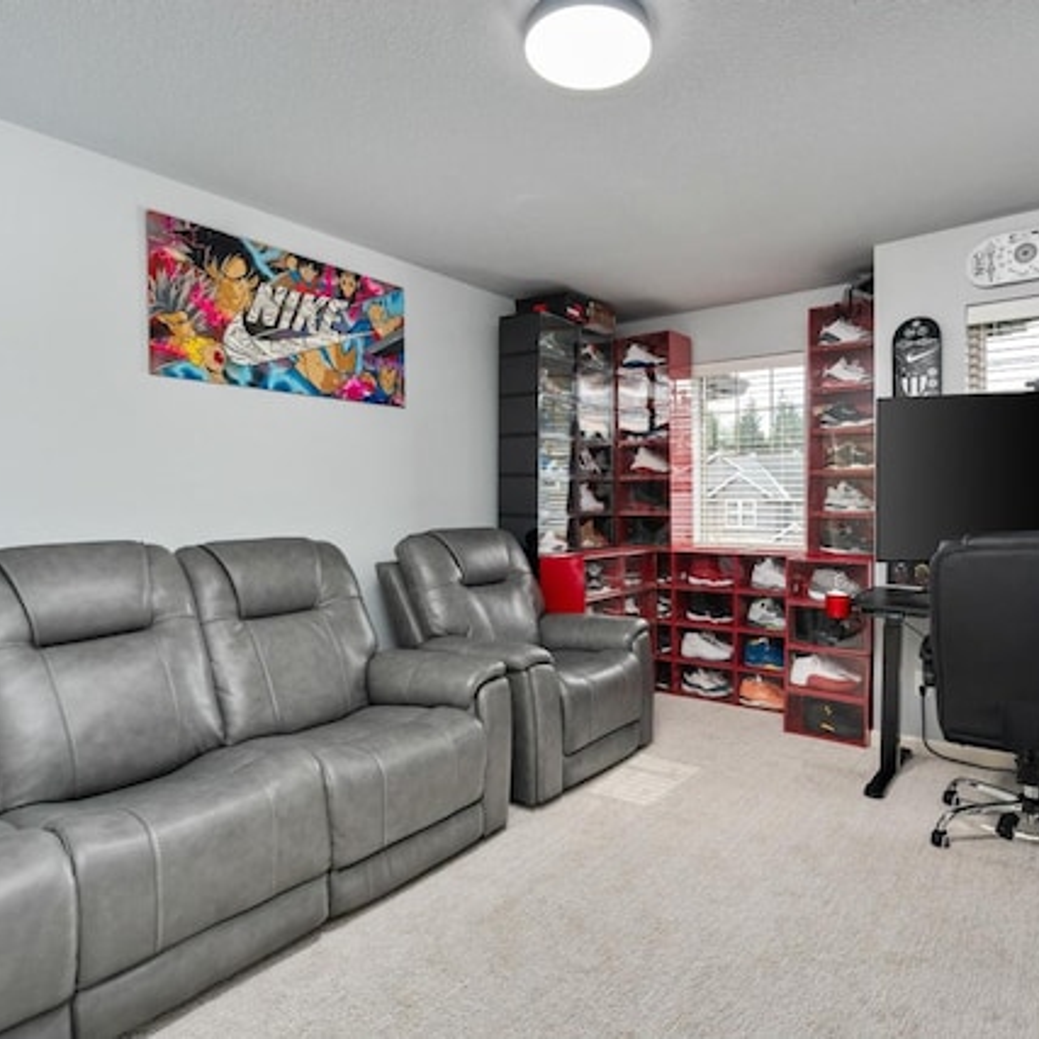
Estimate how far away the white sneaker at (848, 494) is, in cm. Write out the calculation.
Edges: (822, 500), (873, 503)
Real size parallel to the image plane ≈ 28.5 cm
Size in pixels = √((873 - 822)² + (503 - 500)²) = 51 px
Focal length ≈ 710 px
Distance = focal length × real size / size in pixels = 710 × 28.5 / 51 = 396.8 cm
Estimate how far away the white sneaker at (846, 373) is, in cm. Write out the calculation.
Edges: (821, 370), (871, 373)
Real size parallel to the image plane ≈ 27.5 cm
Size in pixels = √((871 - 821)² + (373 - 370)²) = 50 px
Distance = focal length × real size / size in pixels = 710 × 27.5 / 50 = 390.5 cm
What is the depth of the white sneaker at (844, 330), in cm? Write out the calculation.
Edges: (819, 334), (868, 330)
Real size parallel to the image plane ≈ 26.9 cm
Size in pixels = √((868 - 819)² + (334 - 330)²) = 49 px
Distance = focal length × real size / size in pixels = 710 × 26.9 / 49 = 389.8 cm
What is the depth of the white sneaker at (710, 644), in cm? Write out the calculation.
Edges: (680, 644), (733, 649)
Real size parallel to the image plane ≈ 33.5 cm
Size in pixels = √((733 - 680)² + (649 - 644)²) = 53 px
Distance = focal length × real size / size in pixels = 710 × 33.5 / 53 = 448.8 cm
